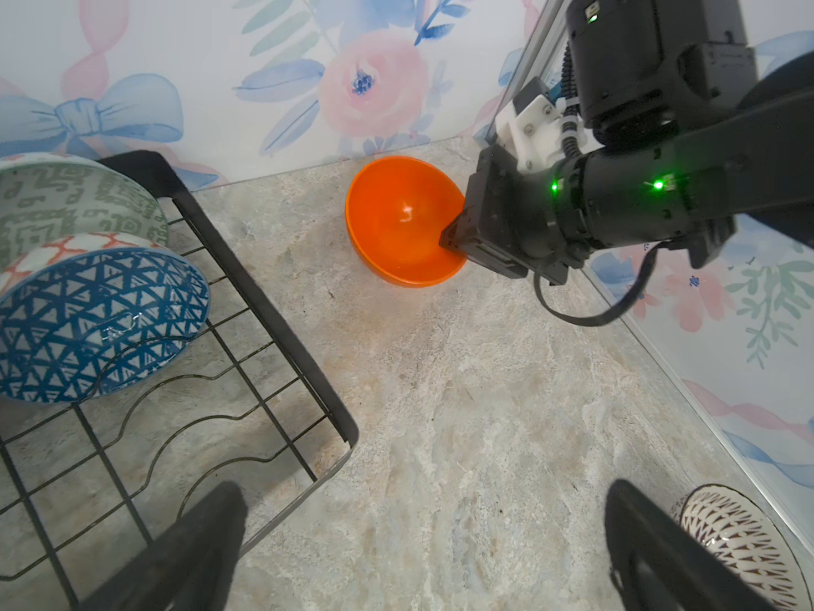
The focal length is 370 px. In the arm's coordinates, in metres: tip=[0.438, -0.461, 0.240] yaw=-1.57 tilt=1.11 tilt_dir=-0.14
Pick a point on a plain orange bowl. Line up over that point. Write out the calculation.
Plain orange bowl: pixel (398, 221)
Going straight down, the gripper lands at: (337, 550)
Gap right in the image ≈ 0.026 m
Gap up in the image ≈ 0.275 m
Image right, in the arm's axes = (cos(yaw), sin(yaw)) = (cos(-1.57), sin(-1.57)) = (0.001, -1.000)
Image up, in the arm's axes = (-sin(yaw), cos(yaw)) = (1.000, 0.001)
Move = gap right × image right + gap up × image up = 0.026 × (0.001, -1.000) + 0.275 × (1.000, 0.001) = (0.275, -0.026) m
Goal = tip + move = (0.438, -0.461) + (0.275, -0.026) = (0.713, -0.487) m
Length of the move = √(0.275² + (-0.026)²) = 0.276 m
Lined up already (within 0.02 m)? 0.276 ≥ 0.02, so no
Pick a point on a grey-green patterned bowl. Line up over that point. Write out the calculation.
Grey-green patterned bowl: pixel (40, 205)
Going straight down, the gripper lands at: (337, 550)
Gap right in the image ≈ -0.226 m
Gap up in the image ≈ 0.175 m
Image right, in the arm's axes = (cos(yaw), sin(yaw)) = (cos(-1.57), sin(-1.57)) = (0.001, -1.000)
Image up, in the arm's axes = (-sin(yaw), cos(yaw)) = (1.000, 0.001)
Move = gap right × image right + gap up × image up = -0.226 × (0.001, -1.000) + 0.175 × (1.000, 0.001) = (0.175, 0.226) m
Goal = tip + move = (0.438, -0.461) + (0.175, 0.226) = (0.613, -0.235) m
Length of the move = √(0.175² + 0.226²) = 0.286 m
Lined up already (within 0.02 m)? 0.286 ≥ 0.02, so no
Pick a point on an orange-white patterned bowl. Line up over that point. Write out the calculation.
Orange-white patterned bowl: pixel (75, 247)
Going straight down, the gripper lands at: (337, 550)
Gap right in the image ≈ -0.169 m
Gap up in the image ≈ 0.124 m
Image right, in the arm's axes = (cos(yaw), sin(yaw)) = (cos(-1.57), sin(-1.57)) = (0.001, -1.000)
Image up, in the arm's axes = (-sin(yaw), cos(yaw)) = (1.000, 0.001)
Move = gap right × image right + gap up × image up = -0.169 × (0.001, -1.000) + 0.124 × (1.000, 0.001) = (0.124, 0.169) m
Goal = tip + move = (0.438, -0.461) + (0.124, 0.169) = (0.562, -0.292) m
Length of the move = √(0.124² + 0.169²) = 0.210 m
Lined up already (within 0.02 m)? 0.210 ≥ 0.02, so no
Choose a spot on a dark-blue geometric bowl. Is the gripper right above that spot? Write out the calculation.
Dark-blue geometric bowl: pixel (86, 325)
Going straight down, the gripper lands at: (337, 550)
Gap right in the image ≈ -0.196 m
Gap up in the image ≈ 0.123 m
Image right, in the arm's axes = (cos(yaw), sin(yaw)) = (cos(-1.57), sin(-1.57)) = (0.001, -1.000)
Image up, in the arm's axes = (-sin(yaw), cos(yaw)) = (1.000, 0.001)
Move = gap right × image right + gap up × image up = -0.196 × (0.001, -1.000) + 0.123 × (1.000, 0.001) = (0.123, 0.196) m
Goal = tip + move = (0.438, -0.461) + (0.123, 0.196) = (0.561, -0.265) m
Length of the move = √(0.123² + 0.196²) = 0.231 m
Lined up (within 0.02 m)? 0.231 ≥ 0.02, so no
